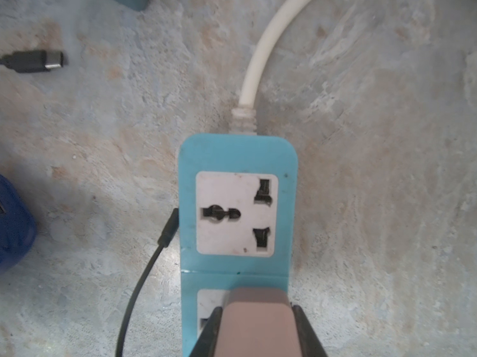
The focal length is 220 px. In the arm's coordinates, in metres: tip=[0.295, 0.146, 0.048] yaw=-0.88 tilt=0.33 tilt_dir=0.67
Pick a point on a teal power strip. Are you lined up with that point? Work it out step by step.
Teal power strip: pixel (240, 155)
Where the gripper would land: (256, 274)
Offset right in the picture ≈ -0.007 m
Offset up in the picture ≈ 0.065 m
Picture right, in the arm's axes = (cos(yaw), sin(yaw)) = (cos(-0.88), sin(-0.88)) = (0.637, -0.771)
Picture up, in the arm's axes = (-sin(yaw), cos(yaw)) = (0.771, 0.637)
Move = offset right · picture right + offset up · picture up = -0.007 · (0.637, -0.771) + 0.065 · (0.771, 0.637) = (0.046, 0.047) m
New position = tip + move = (0.295, 0.146) + (0.046, 0.047) = (0.341, 0.193) m
Distance to move = √(0.046² + 0.047²) = 0.066 m
Lined up (within 0.02 m)? 0.066 ≥ 0.02, so no
